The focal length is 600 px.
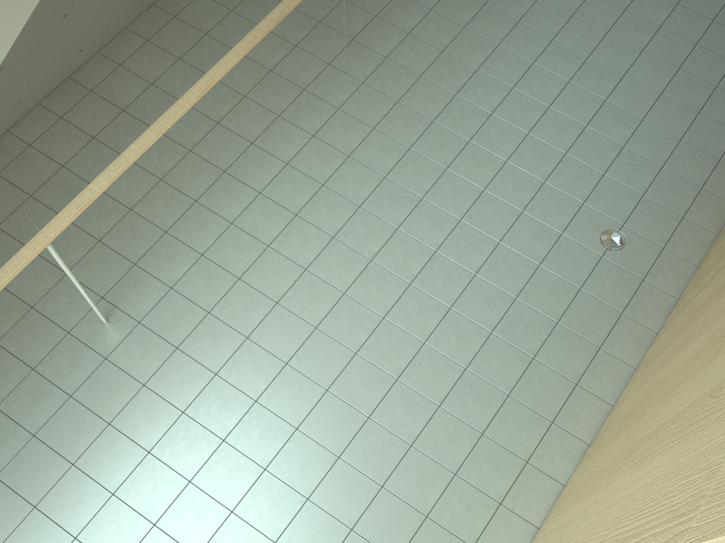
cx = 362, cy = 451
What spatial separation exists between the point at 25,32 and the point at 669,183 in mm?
4673

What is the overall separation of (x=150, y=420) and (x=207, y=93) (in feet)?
8.77

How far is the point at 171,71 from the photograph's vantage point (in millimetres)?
4641

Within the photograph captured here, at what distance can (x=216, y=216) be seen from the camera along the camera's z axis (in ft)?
13.9

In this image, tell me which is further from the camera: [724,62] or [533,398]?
[724,62]

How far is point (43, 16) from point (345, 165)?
2305 mm

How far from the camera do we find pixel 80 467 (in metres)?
3.64

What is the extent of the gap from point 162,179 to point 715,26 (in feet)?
15.2

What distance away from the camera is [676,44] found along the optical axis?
4856 mm

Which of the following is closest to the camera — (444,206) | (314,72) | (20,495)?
(20,495)

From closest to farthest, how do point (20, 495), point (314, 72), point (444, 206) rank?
point (20, 495) < point (444, 206) < point (314, 72)

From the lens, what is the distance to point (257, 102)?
15.0 feet

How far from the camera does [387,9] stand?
16.1ft

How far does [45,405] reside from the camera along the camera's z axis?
3.77 meters

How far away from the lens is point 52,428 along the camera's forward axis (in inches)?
147

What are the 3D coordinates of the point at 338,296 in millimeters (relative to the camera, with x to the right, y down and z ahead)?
(-160, -1045, 4056)

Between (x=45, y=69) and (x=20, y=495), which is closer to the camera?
(x=20, y=495)

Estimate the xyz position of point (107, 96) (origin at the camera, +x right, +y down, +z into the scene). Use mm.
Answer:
(-1930, -2687, 4549)

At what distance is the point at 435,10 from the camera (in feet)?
16.1

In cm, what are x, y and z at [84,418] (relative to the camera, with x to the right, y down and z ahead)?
(-173, -21, 374)

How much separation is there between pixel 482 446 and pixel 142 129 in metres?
3.42

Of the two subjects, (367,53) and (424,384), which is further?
(367,53)

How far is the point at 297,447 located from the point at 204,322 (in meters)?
1.08
